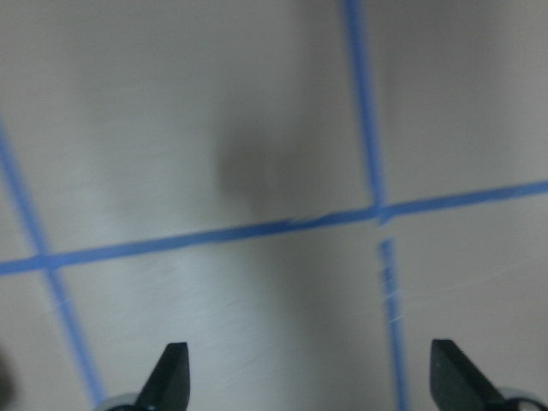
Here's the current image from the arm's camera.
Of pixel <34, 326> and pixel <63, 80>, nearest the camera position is pixel <63, 80>.
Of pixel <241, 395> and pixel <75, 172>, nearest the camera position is pixel <75, 172>.
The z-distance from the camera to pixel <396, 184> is 279 mm.
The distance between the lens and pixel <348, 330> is 314 mm.
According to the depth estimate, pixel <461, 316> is 317 mm from the camera.
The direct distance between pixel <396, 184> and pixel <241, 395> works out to 212 mm.
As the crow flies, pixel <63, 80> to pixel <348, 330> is 268 mm.
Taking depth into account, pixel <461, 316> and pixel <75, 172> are 308 mm apart.
